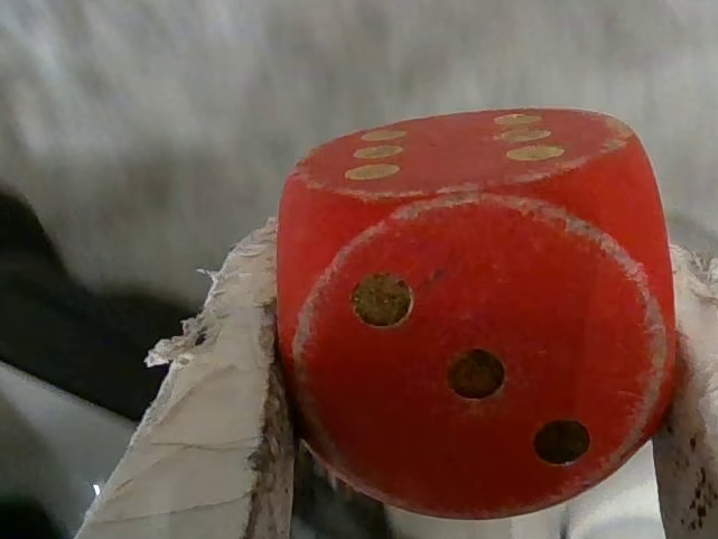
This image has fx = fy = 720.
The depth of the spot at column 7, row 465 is 338mm.
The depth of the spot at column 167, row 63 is 502mm.
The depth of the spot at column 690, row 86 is 480mm.
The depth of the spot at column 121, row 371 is 353mm.
